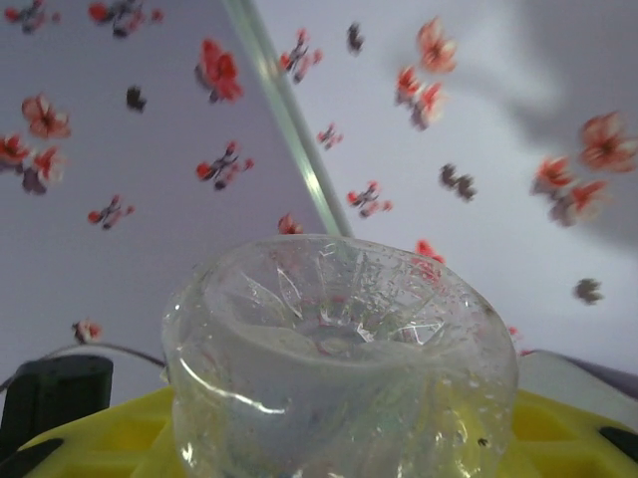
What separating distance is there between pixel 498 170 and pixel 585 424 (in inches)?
20.99

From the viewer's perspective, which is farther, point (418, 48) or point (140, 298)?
point (140, 298)

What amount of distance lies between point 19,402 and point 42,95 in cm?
50.8

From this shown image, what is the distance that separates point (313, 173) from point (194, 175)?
24.7 centimetres

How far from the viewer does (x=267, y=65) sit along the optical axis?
30.76 inches

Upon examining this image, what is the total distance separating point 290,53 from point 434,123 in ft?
1.105

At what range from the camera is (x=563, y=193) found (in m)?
0.486

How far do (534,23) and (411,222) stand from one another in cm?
36.6

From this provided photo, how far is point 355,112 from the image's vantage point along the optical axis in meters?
0.692

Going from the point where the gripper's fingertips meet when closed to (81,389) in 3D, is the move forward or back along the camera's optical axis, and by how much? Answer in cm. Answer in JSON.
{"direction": "forward", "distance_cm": 20.5}

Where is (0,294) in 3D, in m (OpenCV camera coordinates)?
(-0.472, 0.080, 0.564)

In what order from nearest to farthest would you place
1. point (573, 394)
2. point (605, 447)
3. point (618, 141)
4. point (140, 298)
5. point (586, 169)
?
1. point (605, 447)
2. point (618, 141)
3. point (586, 169)
4. point (573, 394)
5. point (140, 298)

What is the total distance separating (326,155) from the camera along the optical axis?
0.811 metres

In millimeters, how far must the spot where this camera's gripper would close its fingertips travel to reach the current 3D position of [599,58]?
476

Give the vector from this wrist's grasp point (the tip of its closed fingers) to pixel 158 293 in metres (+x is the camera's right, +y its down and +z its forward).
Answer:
(-0.291, 0.058, 0.591)

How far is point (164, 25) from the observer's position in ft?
2.249

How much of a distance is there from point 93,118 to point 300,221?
422 millimetres

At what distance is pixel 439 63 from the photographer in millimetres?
533

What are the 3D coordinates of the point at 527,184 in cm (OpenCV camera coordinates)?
(27.7, -7.4, 51.8)

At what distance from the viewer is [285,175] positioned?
81.9cm

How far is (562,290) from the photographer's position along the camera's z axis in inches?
21.65

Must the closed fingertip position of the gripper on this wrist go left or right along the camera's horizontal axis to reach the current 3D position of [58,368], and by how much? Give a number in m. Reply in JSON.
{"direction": "left", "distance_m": 0.212}

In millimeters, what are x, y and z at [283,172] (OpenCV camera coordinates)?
(-80, -141, 818)

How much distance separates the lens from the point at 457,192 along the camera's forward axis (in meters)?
0.611

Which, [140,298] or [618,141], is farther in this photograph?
[140,298]

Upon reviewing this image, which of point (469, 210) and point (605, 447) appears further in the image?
point (469, 210)

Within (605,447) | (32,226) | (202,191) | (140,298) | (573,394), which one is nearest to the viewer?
(605,447)
